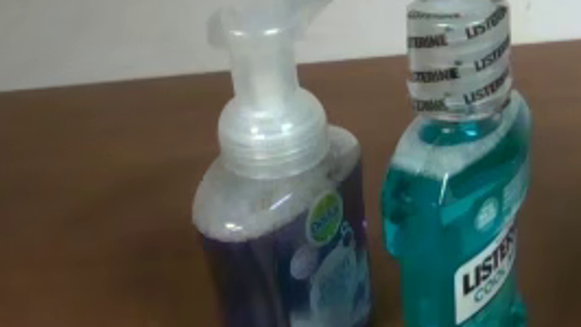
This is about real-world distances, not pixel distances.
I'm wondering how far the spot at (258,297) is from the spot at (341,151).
around 66 millimetres
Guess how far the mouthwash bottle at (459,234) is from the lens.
around 214 millimetres
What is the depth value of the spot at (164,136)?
around 540 millimetres
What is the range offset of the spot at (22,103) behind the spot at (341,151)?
around 341 millimetres
